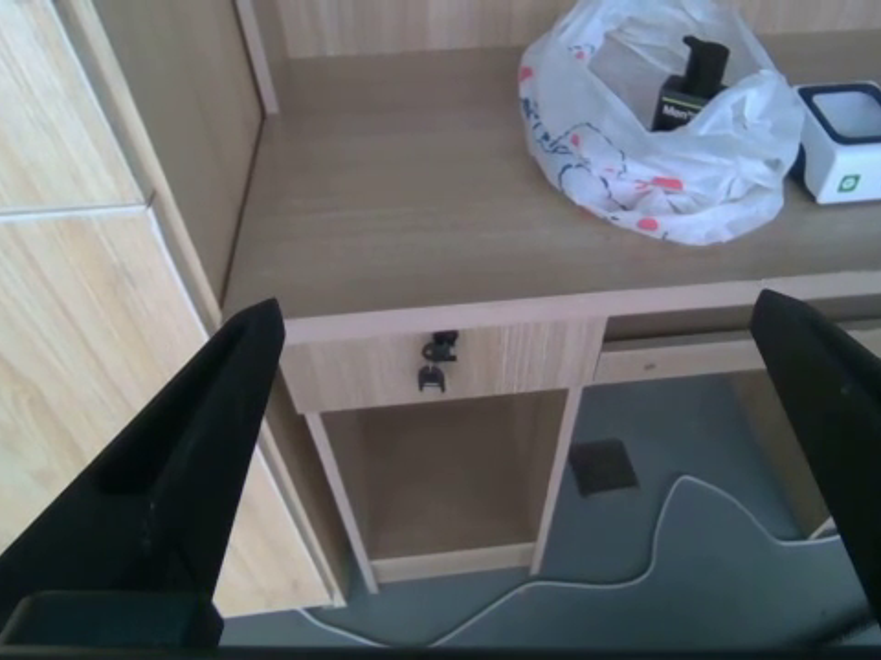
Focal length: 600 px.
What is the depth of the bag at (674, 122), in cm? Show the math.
Actual span ≈ 23.9 cm
Edges: (525, 122), (801, 122)
Span in the image = 801 − 525 = 276 px
Distance = focal length × actual span / span in the image = 600 × 23.9 / 276 = 52.0 cm
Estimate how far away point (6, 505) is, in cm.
62.3
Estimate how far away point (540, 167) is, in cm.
59.7
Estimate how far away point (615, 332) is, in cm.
58.3
